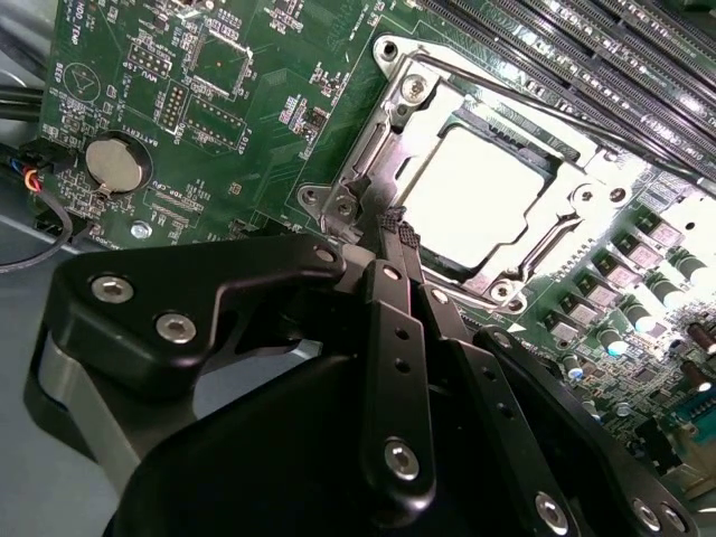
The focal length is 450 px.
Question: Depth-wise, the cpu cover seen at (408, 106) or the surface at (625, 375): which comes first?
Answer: Of the surface at (625, 375) and the cpu cover seen at (408, 106), the one nearer the lens is the cpu cover seen at (408, 106).

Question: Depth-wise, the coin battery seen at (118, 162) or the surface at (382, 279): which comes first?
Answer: Of the surface at (382, 279) and the coin battery seen at (118, 162), the one nearer the lens is the surface at (382, 279).

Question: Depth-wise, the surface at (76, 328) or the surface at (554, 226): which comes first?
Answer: Of the surface at (554, 226) and the surface at (76, 328), the one nearer the lens is the surface at (76, 328).

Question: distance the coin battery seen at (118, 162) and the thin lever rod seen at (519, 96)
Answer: The distance from the coin battery seen at (118, 162) to the thin lever rod seen at (519, 96) is 13.7 centimeters.

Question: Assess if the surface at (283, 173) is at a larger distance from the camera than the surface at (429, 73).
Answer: Yes

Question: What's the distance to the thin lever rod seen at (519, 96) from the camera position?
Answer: In camera coordinates, the thin lever rod seen at (519, 96) has a depth of 14.0 centimeters.

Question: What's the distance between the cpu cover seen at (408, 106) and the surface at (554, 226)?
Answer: distance from the cpu cover seen at (408, 106) to the surface at (554, 226) is roughly 6.8 centimeters

